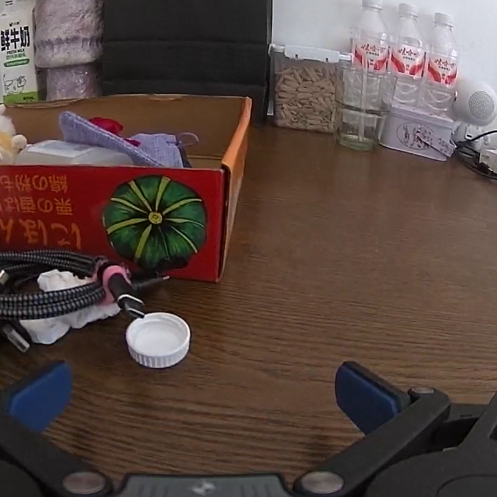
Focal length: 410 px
The way the red cardboard box @ [53, 207] must go, vertically in the frame, to land at the white cap @ [159, 339] is down.
To reach the white cap @ [159, 339], the seed jar would have to move horizontally in the image, toward the left.
the depth move for the seed jar to reach the purple cloth @ [116, 140], relative to the camera, is closer
toward the seed jar, the camera-relative depth direction for the white cap @ [159, 339]: farther
